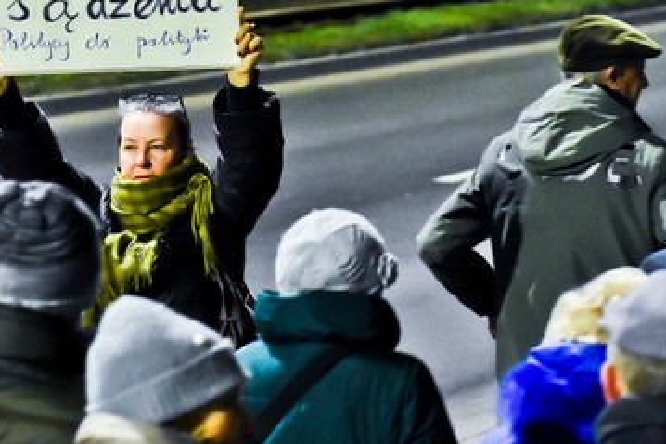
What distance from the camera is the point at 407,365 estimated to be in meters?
4.52

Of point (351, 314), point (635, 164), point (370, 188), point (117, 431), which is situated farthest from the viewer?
point (370, 188)

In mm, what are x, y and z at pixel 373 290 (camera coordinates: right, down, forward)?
(80, 134, 4539)

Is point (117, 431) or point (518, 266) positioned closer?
point (117, 431)

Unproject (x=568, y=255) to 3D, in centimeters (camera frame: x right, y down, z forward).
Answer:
(62, 9, 606)

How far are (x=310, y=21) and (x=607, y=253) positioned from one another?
716 inches

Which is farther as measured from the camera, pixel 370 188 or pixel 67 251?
pixel 370 188

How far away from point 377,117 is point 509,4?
284 inches

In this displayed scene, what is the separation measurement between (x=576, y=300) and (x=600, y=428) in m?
0.88

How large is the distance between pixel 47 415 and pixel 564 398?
90cm

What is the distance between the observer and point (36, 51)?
20.4 feet

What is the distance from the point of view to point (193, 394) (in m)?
3.51

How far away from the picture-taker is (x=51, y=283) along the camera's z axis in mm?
4046

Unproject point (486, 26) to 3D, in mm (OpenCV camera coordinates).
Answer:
(1552, -1964, 23377)

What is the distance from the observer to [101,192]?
6242 mm

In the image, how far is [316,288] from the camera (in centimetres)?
451

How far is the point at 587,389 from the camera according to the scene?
410 centimetres

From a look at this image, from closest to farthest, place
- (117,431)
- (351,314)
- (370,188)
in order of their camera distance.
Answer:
1. (117,431)
2. (351,314)
3. (370,188)

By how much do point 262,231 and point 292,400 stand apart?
891cm

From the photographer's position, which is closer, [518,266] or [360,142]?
[518,266]

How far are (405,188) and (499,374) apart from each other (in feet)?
28.6

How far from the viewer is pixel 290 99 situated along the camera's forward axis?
63.1ft

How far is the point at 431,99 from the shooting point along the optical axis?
62.8 ft
